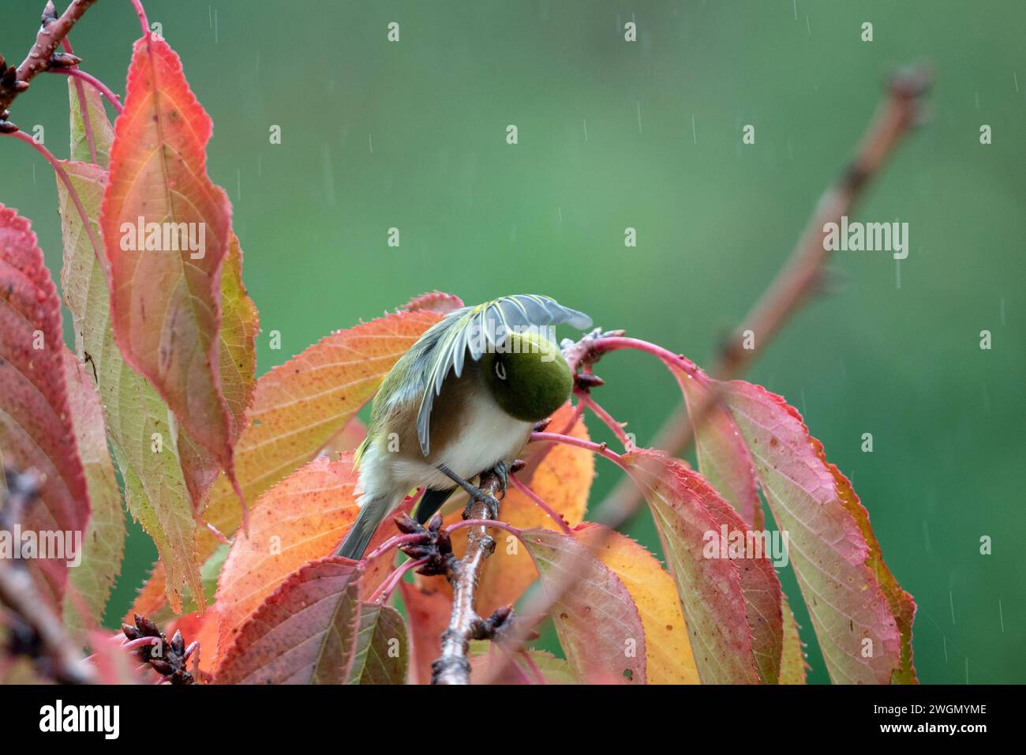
How long is the cherry tree leaf at (125,393) in reality in inches? Answer: 4.9
If you measured the red leaf at (167,279) with a tape, what would you get along its longest side in inches? Answer: 4.3
Can you tell how far the cherry tree leaf at (125,393) is from the camera in inches? Answer: 15.6
